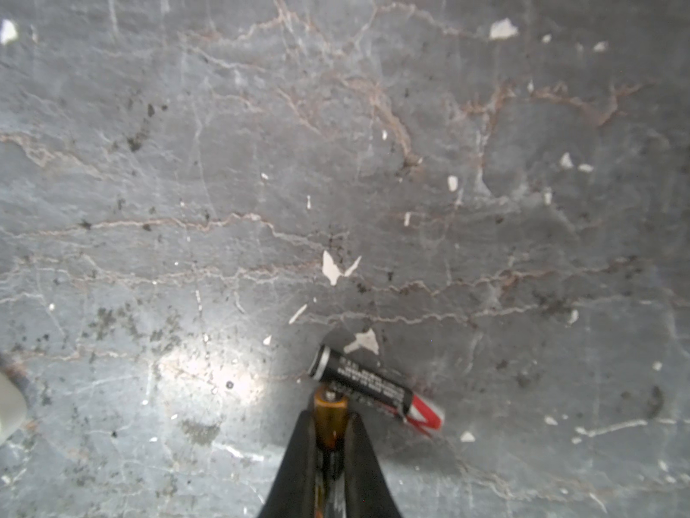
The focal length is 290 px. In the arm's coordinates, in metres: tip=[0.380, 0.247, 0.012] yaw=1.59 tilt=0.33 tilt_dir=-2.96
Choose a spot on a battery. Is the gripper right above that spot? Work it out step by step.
Battery: at (330, 409)
Going straight down, the gripper lands at: (330, 419)
Error right in the picture ~ 0.001 m
Error up in the picture ~ 0.010 m
Picture right, in the arm's axes = (cos(yaw), sin(yaw)) = (cos(1.59), sin(1.59)) = (-0.019, 1.000)
Picture up, in the arm's axes = (-sin(yaw), cos(yaw)) = (-1.000, -0.019)
Move = error right * picture right + error up * picture up = 0.001 * (-0.019, 1.000) + 0.010 * (-1.000, -0.019) = (-0.010, 0.001) m
Goal = tip + move = (0.380, 0.247) + (-0.010, 0.001) = (0.370, 0.248) m
Distance to move = sqrt((-0.010)**2 + 0.001**2) = 0.010 m
Lined up (within 0.02 m)? 0.010 < 0.02, so yes
